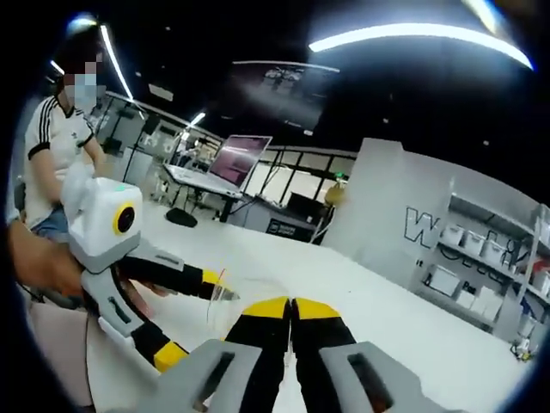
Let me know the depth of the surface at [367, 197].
2.96 m

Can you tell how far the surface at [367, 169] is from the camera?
3.05 m

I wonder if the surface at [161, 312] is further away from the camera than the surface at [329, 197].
No

